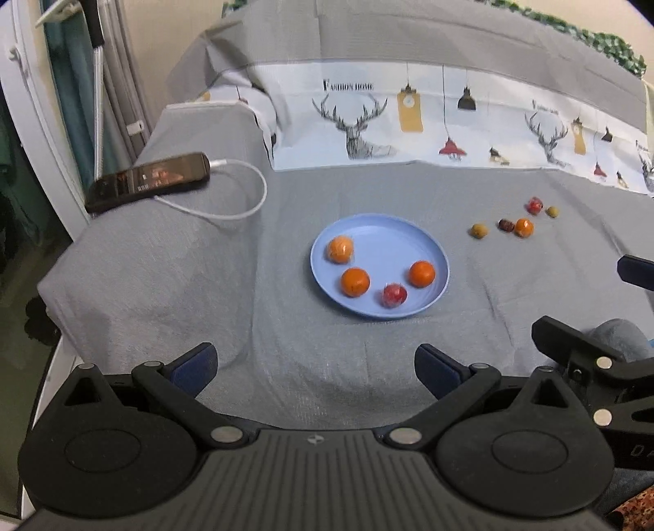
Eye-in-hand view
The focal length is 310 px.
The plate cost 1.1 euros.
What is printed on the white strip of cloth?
It has grey antlered deer heads and hanging lanterns and ornaments.

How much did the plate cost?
1.1 euros

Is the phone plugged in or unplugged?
Plugged into a cable

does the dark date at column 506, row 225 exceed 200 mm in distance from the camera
yes

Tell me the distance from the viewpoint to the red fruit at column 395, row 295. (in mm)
379 mm

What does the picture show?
A black gripper faces a grey cloth-covered surface with a plate of small round fruits, a few more fruits beside it, and a phone on a cable.

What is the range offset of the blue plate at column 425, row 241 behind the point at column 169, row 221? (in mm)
160 mm

